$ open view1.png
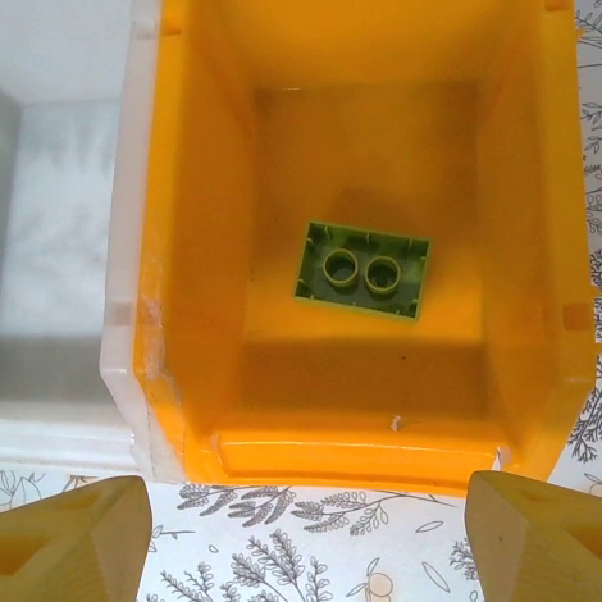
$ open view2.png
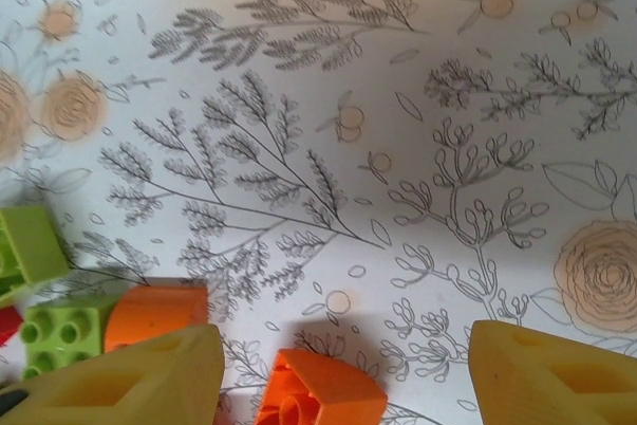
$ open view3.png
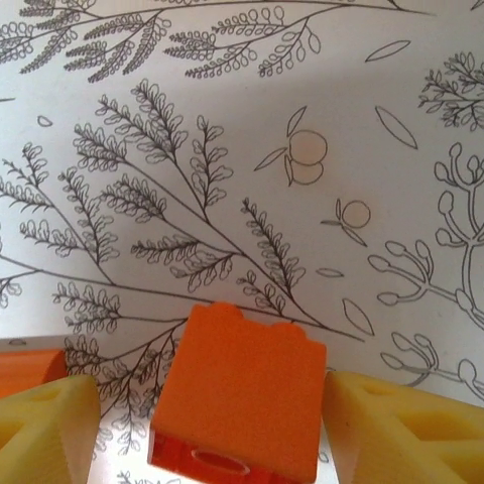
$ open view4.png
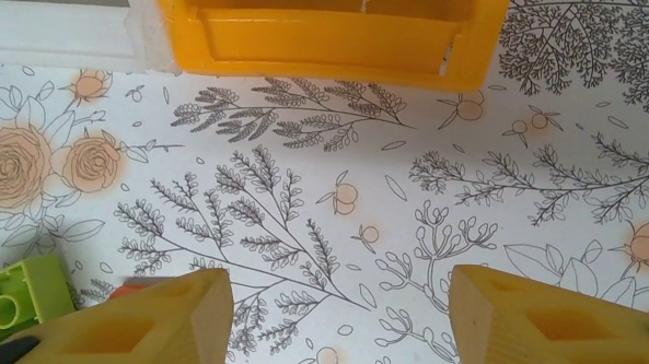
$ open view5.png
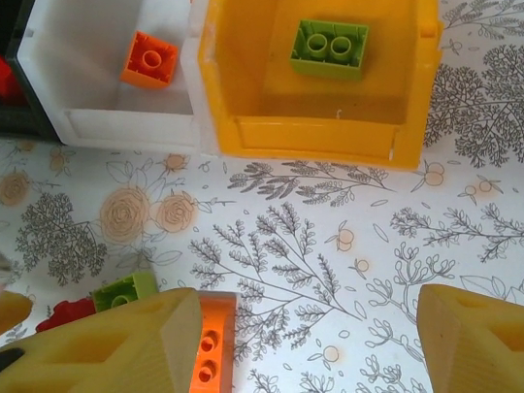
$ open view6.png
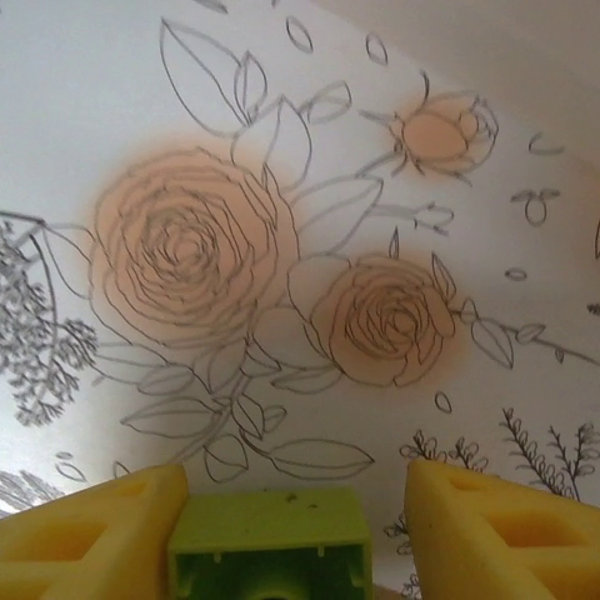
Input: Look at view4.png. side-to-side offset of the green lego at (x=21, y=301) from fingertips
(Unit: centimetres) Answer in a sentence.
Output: The horizontal offset in the image from the tool tip to the green lego at (x=21, y=301) is 13.0 cm left.
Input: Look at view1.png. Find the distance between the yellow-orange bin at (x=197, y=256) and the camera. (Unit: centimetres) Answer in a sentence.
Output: The distance between the lens and the yellow-orange bin at (x=197, y=256) is 16.4 cm.
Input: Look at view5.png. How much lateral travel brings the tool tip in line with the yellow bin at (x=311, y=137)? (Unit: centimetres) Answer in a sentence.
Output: With respect to the gripper tips, the lateral displacement of the yellow bin at (x=311, y=137) is 0.4 cm right.
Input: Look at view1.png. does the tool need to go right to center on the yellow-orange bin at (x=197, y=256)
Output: no
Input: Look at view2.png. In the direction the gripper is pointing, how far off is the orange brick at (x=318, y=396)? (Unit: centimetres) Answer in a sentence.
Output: Along where the gripper points, the separation between its tips and the orange brick at (x=318, y=396) is 1.8 cm.
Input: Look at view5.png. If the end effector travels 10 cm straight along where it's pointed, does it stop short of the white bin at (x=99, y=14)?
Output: yes
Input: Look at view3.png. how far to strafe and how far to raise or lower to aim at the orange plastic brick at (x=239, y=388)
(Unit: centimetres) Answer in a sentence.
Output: The planar move that aligns the end effector with the orange plastic brick at (x=239, y=388) is 0.6 cm right and 0.8 cm up.
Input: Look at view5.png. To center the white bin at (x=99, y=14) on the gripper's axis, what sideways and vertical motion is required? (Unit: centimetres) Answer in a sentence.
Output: Aiming the tool tip at the white bin at (x=99, y=14) without moving forward requires 15.1 cm left and 5.2 cm up.
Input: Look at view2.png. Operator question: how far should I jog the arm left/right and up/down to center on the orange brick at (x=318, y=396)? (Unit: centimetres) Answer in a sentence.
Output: To point right at the orange brick at (x=318, y=396), I need to shift 0.8 cm left and 4.2 cm down.
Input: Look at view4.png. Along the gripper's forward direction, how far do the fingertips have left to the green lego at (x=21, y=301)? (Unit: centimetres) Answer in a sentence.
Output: Only counting the approach direction, the green lego at (x=21, y=301) is forward of the fingertip plane by 5.8 cm.
